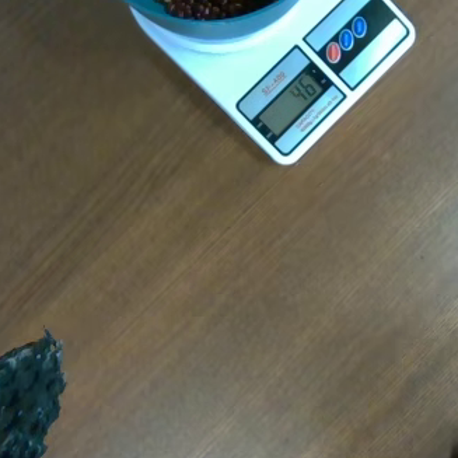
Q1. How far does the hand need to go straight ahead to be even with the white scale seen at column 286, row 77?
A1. 11in

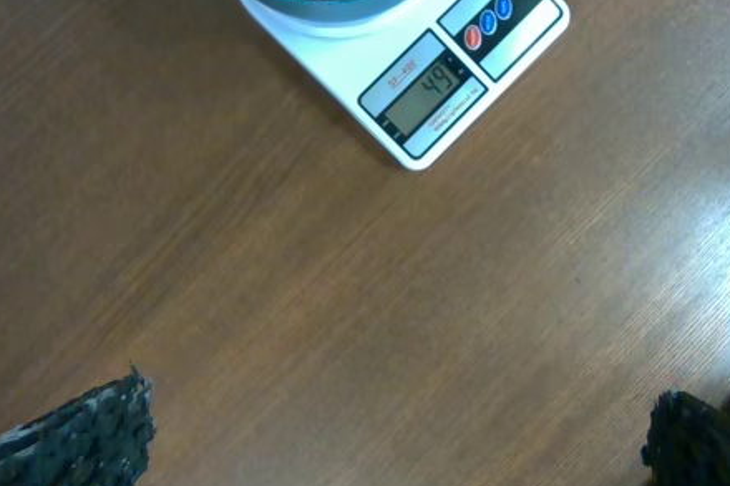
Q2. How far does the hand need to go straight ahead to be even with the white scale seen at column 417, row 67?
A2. 11in

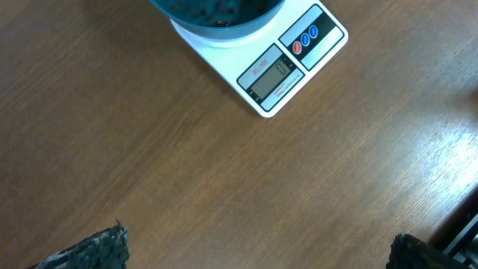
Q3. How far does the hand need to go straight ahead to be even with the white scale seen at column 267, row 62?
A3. 11in

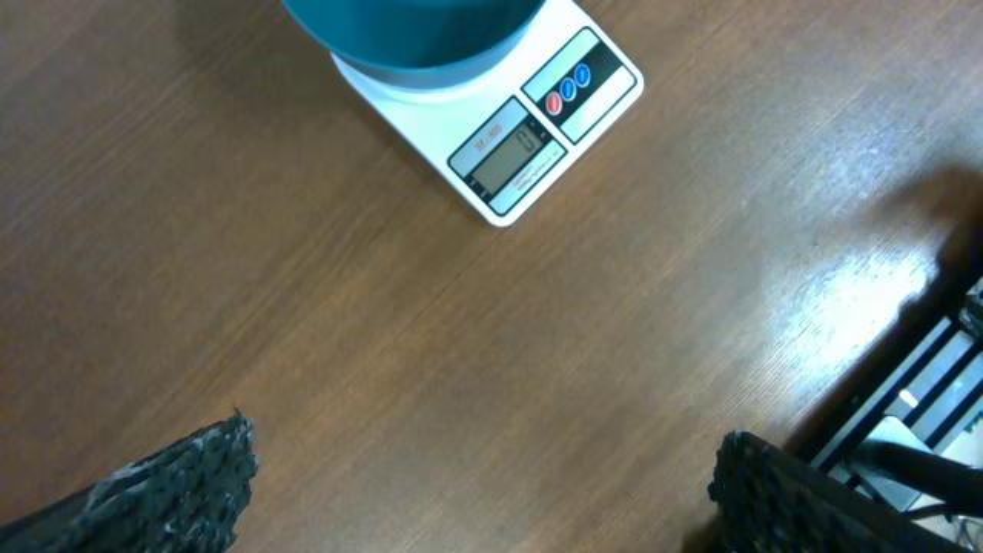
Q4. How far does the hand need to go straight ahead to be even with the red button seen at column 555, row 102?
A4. 12in

